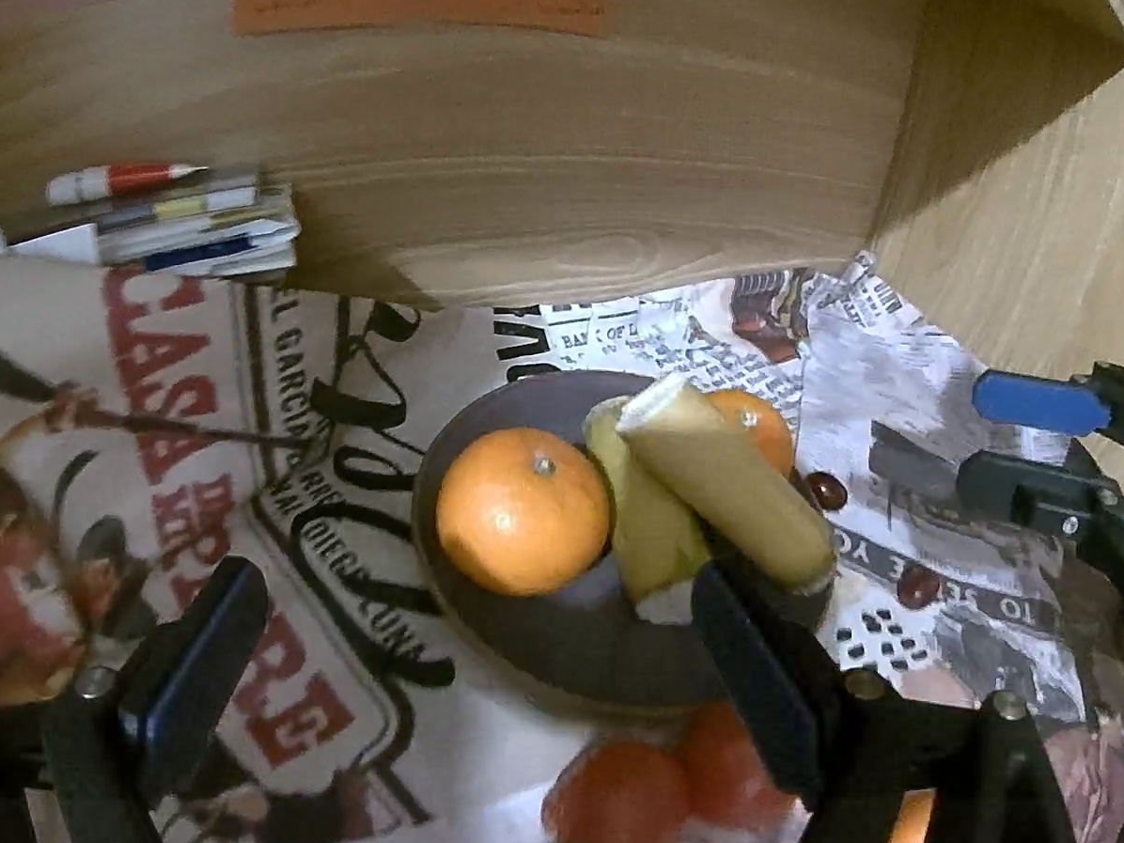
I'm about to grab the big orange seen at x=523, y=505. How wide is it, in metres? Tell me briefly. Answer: 0.063 m
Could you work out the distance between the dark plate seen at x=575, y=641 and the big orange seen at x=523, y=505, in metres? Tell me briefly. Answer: About 0.061 m.
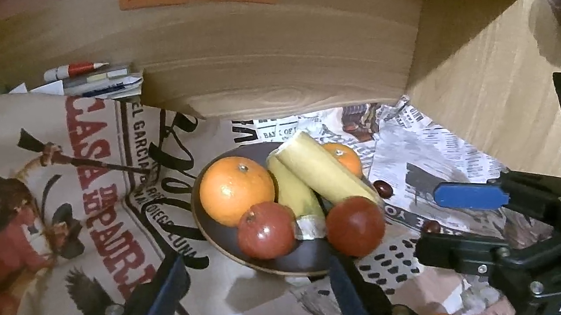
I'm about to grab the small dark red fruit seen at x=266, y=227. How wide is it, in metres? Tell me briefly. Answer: 0.043 m
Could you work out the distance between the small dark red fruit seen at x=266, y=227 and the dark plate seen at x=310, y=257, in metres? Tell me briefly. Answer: About 0.056 m.
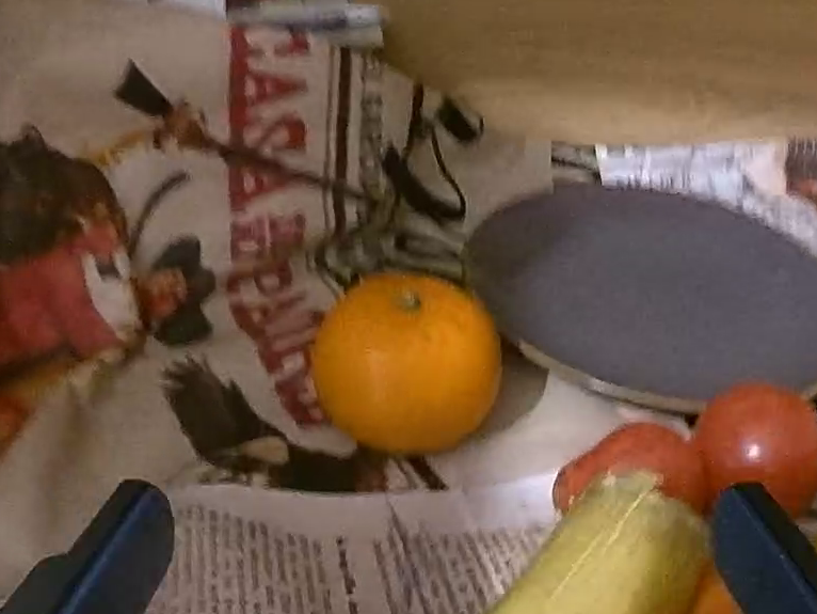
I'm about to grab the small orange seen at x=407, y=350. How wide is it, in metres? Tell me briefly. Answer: 0.065 m
